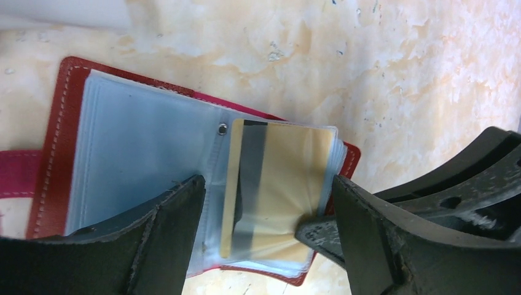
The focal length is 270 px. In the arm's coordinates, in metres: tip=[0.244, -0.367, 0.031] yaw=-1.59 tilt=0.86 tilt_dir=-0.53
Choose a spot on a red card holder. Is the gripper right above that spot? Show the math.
Red card holder: pixel (48, 218)
Where the gripper would land: (262, 180)
Gap right in the image ≈ -0.102 m
Gap up in the image ≈ -0.010 m
Image right, in the arm's axes = (cos(yaw), sin(yaw)) = (cos(-1.59), sin(-1.59)) = (-0.019, -1.000)
Image up, in the arm's axes = (-sin(yaw), cos(yaw)) = (1.000, -0.019)
Move = gap right × image right + gap up × image up = -0.102 × (-0.019, -1.000) + (-0.010) × (1.000, -0.019) = (-0.008, 0.102) m
Target = tip + move = (0.244, -0.367) + (-0.008, 0.102) = (0.236, -0.265) m
Distance to move = √((-0.008)² + 0.102²) = 0.102 m
Lined up (within 0.02 m)? 0.102 ≥ 0.02, so no
